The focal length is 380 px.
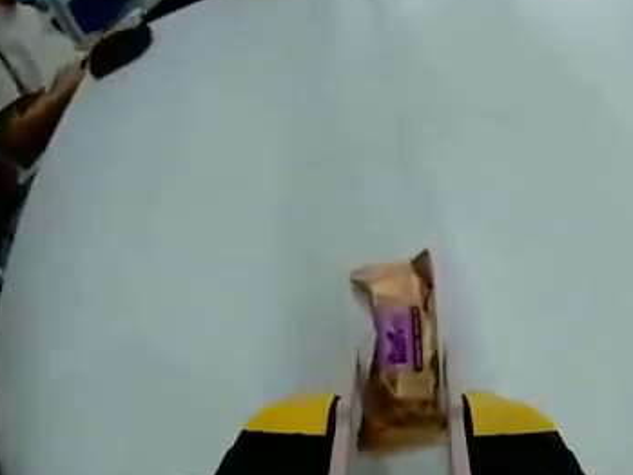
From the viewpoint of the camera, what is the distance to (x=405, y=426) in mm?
139

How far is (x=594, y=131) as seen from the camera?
18.5 cm

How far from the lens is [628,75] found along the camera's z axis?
7.74 inches

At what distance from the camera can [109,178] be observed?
291 mm

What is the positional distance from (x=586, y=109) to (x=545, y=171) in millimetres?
67

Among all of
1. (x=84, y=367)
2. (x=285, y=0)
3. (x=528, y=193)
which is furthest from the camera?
(x=285, y=0)

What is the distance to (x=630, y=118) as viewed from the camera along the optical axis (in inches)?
7.12

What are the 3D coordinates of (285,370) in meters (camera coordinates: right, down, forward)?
(-0.017, 0.063, 0.176)

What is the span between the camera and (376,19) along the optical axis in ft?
0.971

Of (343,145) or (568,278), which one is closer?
(568,278)

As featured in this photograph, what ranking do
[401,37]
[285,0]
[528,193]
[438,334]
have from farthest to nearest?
[285,0] → [401,37] → [528,193] → [438,334]

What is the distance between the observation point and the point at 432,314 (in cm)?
15.6

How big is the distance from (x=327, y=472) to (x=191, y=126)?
27.5cm

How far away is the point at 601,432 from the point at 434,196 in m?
0.147

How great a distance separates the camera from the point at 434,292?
0.568ft

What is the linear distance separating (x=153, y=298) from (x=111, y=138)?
0.189 meters

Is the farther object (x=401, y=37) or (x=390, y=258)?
(x=401, y=37)

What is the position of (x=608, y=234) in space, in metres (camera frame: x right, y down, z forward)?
(0.148, 0.000, 0.156)

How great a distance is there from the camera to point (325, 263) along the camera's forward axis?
19.6 centimetres

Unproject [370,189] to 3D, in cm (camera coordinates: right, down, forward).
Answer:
(3.0, -2.7, 21.0)

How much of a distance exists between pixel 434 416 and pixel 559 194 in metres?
0.133

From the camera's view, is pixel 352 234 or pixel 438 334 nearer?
pixel 438 334

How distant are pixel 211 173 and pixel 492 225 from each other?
0.593ft
